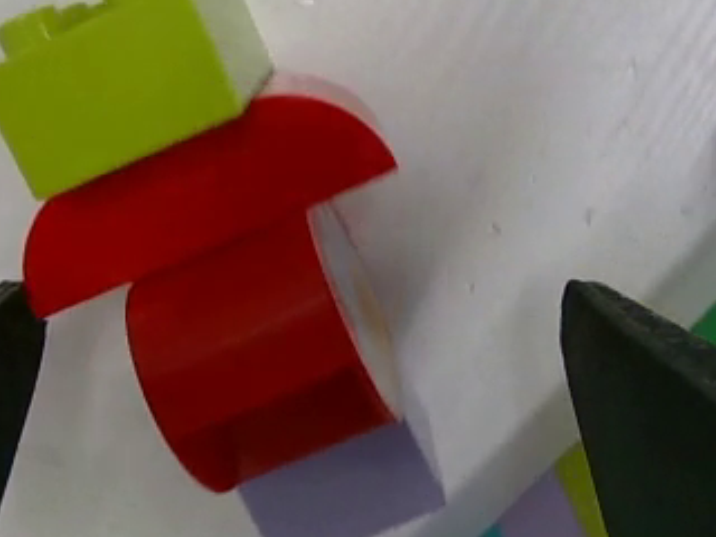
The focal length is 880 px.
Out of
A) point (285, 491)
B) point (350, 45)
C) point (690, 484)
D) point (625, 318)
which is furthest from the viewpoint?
point (350, 45)

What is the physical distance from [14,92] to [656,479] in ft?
0.312

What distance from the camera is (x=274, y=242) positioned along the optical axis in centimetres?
13.4

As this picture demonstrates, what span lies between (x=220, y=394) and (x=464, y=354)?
8.0cm

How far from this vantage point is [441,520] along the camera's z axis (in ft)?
0.683

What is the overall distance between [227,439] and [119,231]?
0.036m

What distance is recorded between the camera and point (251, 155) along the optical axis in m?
0.130

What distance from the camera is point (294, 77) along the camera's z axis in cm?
16.2

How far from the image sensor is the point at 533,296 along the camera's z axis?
0.192 metres

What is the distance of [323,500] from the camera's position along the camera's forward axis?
147 millimetres

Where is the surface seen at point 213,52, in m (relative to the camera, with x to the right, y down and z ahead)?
(-0.019, -0.028, 0.112)

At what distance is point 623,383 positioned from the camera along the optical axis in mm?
120

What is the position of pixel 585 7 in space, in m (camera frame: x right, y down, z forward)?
(0.045, -0.052, 0.173)

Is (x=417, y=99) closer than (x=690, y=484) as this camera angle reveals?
No

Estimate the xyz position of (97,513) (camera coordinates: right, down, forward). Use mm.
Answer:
(-61, 57, 205)

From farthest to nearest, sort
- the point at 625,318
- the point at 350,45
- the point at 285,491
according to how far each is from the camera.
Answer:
the point at 350,45, the point at 285,491, the point at 625,318

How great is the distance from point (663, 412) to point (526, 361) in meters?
0.091

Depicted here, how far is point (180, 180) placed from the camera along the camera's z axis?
0.130 m

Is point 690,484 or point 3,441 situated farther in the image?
point 3,441

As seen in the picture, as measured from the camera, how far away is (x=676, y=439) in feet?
0.336

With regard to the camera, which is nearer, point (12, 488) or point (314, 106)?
point (314, 106)

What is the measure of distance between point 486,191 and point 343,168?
0.060m

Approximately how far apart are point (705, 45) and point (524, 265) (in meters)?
0.058
